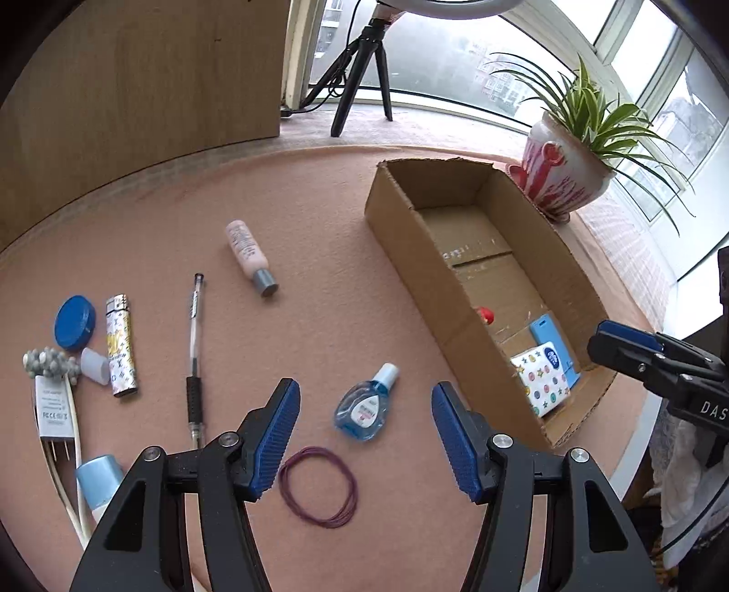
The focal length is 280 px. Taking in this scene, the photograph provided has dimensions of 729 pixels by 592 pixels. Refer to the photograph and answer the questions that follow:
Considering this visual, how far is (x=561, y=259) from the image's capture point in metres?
0.24

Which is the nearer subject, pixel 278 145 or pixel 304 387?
pixel 304 387

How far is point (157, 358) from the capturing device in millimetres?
161

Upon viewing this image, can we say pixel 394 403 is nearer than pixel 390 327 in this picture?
Yes

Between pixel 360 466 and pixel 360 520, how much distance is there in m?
0.04

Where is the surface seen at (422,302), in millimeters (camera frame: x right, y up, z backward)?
(45, 7, -221)

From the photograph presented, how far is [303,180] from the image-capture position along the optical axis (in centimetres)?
27.6

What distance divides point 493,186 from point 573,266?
0.14 m

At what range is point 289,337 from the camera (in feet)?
0.64

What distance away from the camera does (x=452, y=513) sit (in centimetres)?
15.7

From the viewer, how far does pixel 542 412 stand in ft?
0.57

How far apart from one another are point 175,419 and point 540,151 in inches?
20.84

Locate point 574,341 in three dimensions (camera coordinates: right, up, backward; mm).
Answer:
(229, -35, -245)

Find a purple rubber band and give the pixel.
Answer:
[319, 485]

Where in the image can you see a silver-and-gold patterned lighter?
(121, 346)

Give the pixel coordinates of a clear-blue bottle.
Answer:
(362, 405)

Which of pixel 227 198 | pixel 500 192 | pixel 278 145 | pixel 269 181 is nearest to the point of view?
pixel 227 198

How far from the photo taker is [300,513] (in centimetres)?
14.0

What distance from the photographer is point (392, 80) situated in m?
0.43

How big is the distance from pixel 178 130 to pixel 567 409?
1.669ft
